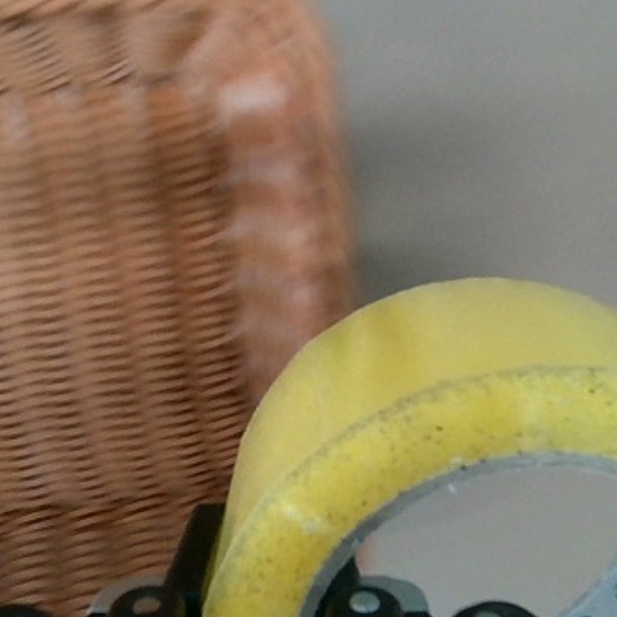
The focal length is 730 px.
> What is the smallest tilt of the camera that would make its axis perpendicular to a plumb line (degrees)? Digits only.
66
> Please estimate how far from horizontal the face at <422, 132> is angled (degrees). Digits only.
0
